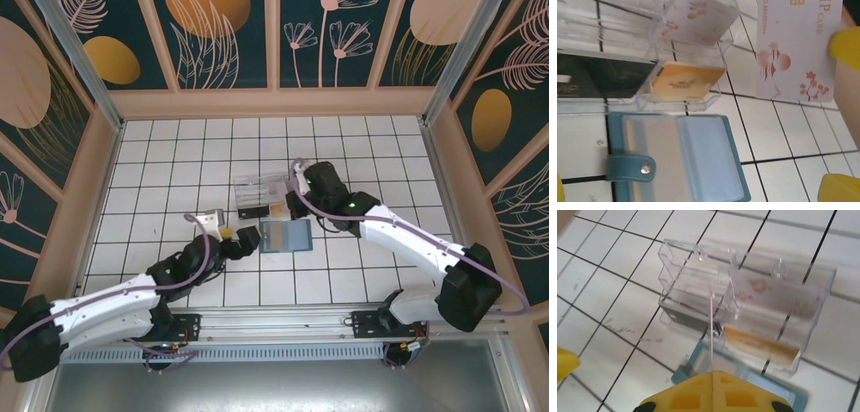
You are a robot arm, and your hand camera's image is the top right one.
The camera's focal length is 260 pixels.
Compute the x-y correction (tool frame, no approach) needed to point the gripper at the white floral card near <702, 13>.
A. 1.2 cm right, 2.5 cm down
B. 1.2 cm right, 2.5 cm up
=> B.
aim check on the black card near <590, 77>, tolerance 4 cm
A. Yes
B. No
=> B.
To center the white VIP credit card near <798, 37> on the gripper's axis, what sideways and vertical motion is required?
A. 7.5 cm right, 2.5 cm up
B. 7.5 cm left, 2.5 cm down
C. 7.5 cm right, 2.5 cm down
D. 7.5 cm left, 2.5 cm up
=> A.
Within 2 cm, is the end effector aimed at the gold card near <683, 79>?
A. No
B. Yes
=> A.
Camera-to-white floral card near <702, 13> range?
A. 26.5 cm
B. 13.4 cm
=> A.
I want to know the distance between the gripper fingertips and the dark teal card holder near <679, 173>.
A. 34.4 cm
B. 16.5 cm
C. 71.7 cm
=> B.
